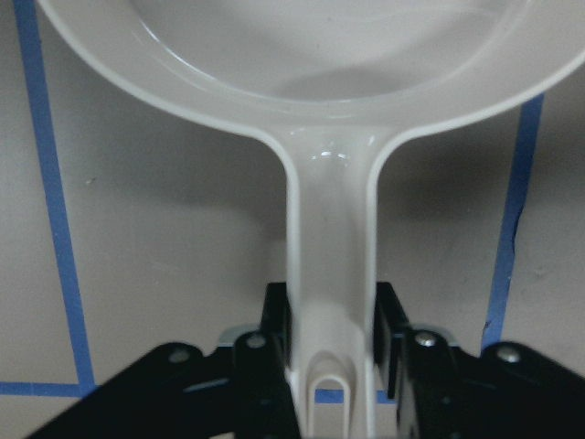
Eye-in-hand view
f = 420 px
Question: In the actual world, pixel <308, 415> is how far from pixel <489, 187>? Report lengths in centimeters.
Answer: I'd say 14.1 cm.

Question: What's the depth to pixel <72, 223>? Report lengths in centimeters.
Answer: About 21.9 cm.

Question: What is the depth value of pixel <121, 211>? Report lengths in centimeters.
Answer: I'd say 21.8 cm.

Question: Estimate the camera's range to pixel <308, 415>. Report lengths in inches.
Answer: Pixel <308, 415> sits about 6.1 in away.

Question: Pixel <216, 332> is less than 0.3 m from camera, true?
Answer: yes

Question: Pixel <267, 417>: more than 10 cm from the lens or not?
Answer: no

